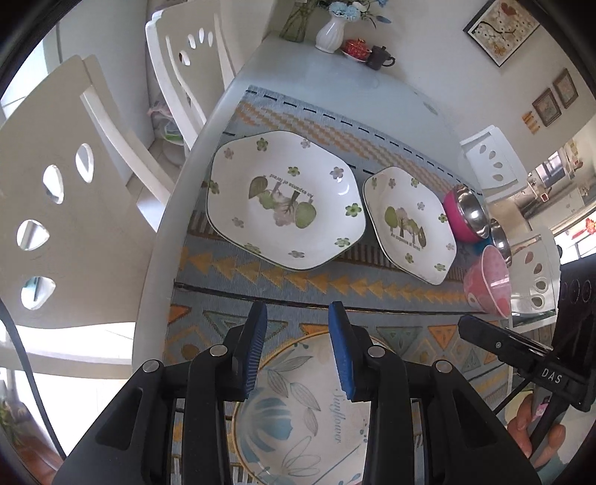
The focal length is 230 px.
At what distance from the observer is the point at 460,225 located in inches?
12.94

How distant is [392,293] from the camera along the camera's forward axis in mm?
284

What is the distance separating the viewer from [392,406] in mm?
51

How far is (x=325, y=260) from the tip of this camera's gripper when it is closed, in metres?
0.11

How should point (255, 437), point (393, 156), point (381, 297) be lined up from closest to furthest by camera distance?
point (255, 437), point (381, 297), point (393, 156)

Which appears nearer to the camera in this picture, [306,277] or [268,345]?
[268,345]

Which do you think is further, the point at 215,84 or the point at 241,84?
the point at 215,84

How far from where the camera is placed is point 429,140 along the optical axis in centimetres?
51.8

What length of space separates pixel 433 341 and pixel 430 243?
0.519 ft

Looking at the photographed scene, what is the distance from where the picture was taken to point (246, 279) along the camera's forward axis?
0.23 metres

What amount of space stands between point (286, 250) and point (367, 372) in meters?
0.18

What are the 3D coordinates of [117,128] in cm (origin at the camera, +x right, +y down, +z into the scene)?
(-26.1, -17.7, 22.3)

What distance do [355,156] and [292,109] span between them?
0.482 ft

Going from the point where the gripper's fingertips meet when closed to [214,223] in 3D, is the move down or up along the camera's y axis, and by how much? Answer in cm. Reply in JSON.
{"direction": "up", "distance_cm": 5.9}

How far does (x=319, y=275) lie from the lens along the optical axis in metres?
0.26

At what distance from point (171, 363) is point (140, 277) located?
22.3 cm

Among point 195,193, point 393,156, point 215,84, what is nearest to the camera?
point 195,193

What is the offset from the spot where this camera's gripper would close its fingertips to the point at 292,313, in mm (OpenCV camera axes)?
(-3, 33, 105)

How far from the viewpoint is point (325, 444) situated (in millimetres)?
178

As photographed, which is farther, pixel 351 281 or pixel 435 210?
pixel 435 210

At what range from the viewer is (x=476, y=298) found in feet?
0.97

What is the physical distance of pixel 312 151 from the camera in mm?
295

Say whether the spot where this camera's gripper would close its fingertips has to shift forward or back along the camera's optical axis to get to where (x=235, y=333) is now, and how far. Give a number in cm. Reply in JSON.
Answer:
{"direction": "back", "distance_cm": 3.9}

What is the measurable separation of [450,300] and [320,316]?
0.25 meters

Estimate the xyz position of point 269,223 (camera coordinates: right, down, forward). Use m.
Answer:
(-0.030, -0.029, 0.256)

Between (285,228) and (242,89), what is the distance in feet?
0.98

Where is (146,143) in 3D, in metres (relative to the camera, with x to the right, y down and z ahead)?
(-0.822, -0.579, 0.966)
